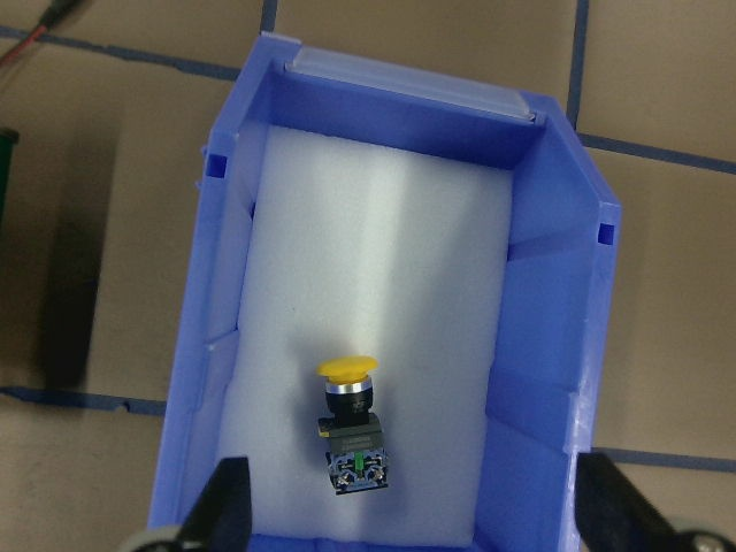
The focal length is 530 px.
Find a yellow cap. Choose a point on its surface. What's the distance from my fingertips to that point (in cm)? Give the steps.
Where the fingertips would meet: pixel (409, 468), depth ≈ 16.0 cm
Yellow cap: pixel (343, 370), depth ≈ 32.2 cm
Forward = object depth - fingertip depth = 32.2 - 16.0 = 16.2 cm
Right of the fingertips ≈ -2.8 cm
Down from the fingertips ≈ -0.1 cm
Straight-line distance = √(forward² + right² + down²) = √(16.2² + (-2.8)² + (-0.1)²) = 16.4 cm
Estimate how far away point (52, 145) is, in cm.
36.5
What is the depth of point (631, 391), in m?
0.413
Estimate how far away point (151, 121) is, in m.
0.375
